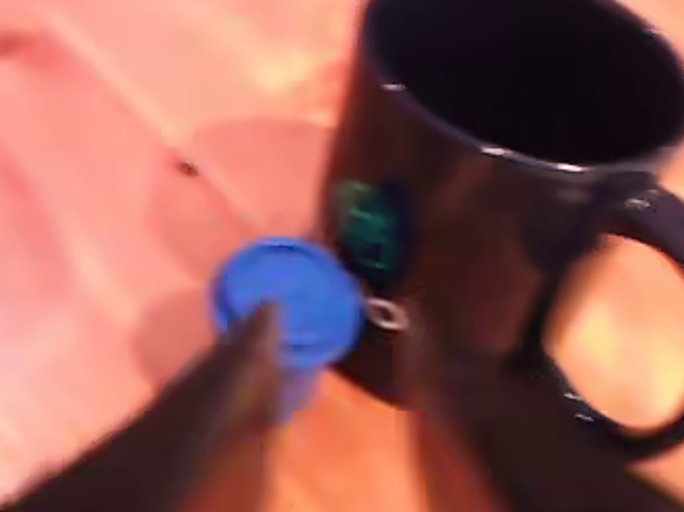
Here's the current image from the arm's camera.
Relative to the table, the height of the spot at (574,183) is 8.6 centimetres.
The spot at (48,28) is 0.0 centimetres above the table.
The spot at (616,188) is 8.5 centimetres above the table.
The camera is 22.1 centimetres above the table.
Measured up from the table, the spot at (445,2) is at 7.9 centimetres.
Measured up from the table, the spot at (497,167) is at 8.5 centimetres.
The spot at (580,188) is 8.5 centimetres above the table.
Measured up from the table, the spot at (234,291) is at 4.5 centimetres.
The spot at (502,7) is 7.9 centimetres above the table.
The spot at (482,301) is 4.3 centimetres above the table.
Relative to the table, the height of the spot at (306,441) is 0.0 centimetres.
